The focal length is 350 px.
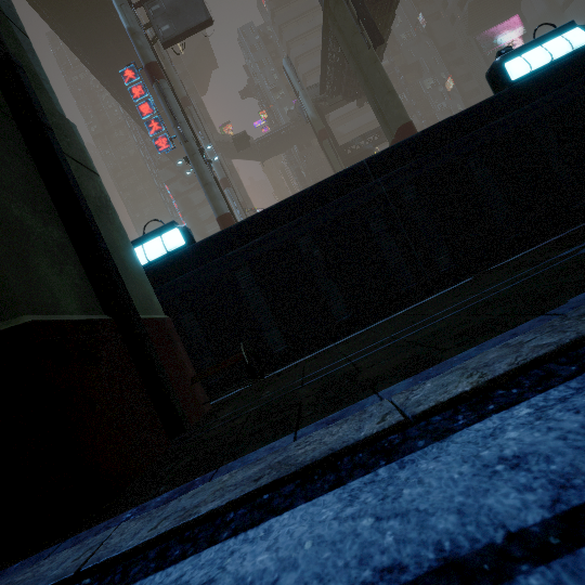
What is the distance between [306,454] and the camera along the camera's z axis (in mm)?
1212

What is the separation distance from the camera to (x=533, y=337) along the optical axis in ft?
4.24

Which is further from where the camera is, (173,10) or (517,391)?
(173,10)

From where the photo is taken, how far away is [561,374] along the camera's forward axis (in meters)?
1.03

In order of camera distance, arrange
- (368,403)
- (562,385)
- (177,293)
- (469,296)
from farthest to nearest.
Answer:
(177,293) > (469,296) > (368,403) > (562,385)

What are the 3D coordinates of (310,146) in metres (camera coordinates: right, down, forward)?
(2.98, -23.92, 58.69)

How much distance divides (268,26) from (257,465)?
76.6 meters

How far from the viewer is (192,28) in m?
20.5

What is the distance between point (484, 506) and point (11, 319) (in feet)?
7.65

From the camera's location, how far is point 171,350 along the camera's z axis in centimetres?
349

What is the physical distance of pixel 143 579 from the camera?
1.00 m

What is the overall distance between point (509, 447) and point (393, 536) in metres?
0.33

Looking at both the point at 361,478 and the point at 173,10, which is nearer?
the point at 361,478

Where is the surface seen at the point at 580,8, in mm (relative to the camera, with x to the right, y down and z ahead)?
(54530, -53603, 68107)

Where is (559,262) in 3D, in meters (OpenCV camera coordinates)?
(2.00, -0.21, 2.60)

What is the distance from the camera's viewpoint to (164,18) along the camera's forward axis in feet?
67.6

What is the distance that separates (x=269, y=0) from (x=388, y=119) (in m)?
56.0

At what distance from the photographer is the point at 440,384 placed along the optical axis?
128cm

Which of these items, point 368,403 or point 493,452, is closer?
point 493,452

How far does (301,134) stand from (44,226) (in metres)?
57.8

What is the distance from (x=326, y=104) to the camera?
128ft

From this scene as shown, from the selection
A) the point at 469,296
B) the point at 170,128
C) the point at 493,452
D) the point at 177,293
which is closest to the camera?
the point at 493,452

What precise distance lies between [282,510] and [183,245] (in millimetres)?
4180
